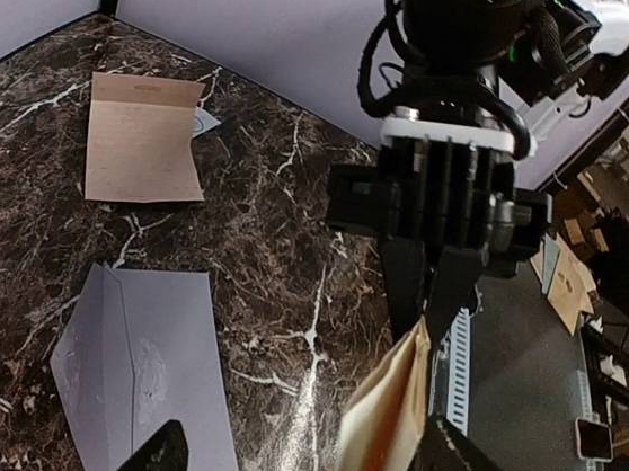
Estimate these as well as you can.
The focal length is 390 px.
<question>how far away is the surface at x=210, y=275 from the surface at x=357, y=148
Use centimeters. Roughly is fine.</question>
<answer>~40 cm.</answer>
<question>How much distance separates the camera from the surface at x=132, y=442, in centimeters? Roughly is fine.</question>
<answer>~27 cm.</answer>
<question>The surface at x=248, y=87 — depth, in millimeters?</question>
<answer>~645 mm.</answer>
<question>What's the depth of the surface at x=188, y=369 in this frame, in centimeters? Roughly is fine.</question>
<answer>~33 cm.</answer>
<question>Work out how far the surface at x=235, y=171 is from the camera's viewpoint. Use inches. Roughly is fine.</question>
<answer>~20 in.</answer>
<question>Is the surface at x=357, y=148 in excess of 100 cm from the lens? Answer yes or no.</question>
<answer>No.</answer>
